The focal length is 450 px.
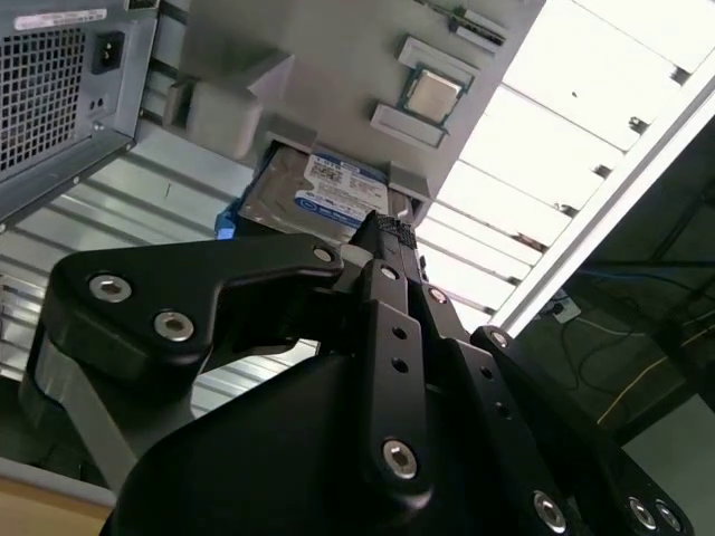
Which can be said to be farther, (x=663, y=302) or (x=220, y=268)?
(x=663, y=302)

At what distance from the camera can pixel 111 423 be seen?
0.06 meters

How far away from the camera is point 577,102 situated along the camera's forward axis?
32.8cm

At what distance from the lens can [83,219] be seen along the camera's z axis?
40.0cm

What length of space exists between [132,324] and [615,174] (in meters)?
0.39

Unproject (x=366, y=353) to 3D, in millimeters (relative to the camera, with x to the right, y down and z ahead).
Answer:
(2, 16, 83)

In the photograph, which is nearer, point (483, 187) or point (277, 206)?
point (277, 206)

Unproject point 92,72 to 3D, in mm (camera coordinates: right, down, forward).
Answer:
(-166, -123, 277)

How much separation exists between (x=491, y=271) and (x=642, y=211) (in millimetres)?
1046

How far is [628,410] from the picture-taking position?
5.472ft

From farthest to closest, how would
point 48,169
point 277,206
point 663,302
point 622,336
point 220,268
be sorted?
1. point 622,336
2. point 663,302
3. point 48,169
4. point 277,206
5. point 220,268

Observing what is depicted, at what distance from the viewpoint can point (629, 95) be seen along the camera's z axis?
323 mm

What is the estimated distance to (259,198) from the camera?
9.28 inches

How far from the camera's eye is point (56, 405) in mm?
76

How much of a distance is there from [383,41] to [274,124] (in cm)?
9.8

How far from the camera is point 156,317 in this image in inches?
2.82

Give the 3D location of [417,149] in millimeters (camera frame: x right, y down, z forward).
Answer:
(48, -91, 343)

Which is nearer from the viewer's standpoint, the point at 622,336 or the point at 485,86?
the point at 485,86

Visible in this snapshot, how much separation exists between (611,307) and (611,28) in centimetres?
128.8

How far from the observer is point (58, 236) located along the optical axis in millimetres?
410

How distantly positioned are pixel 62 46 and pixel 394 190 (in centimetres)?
21.9

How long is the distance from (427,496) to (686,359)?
1.62m

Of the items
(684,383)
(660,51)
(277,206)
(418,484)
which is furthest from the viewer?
(684,383)
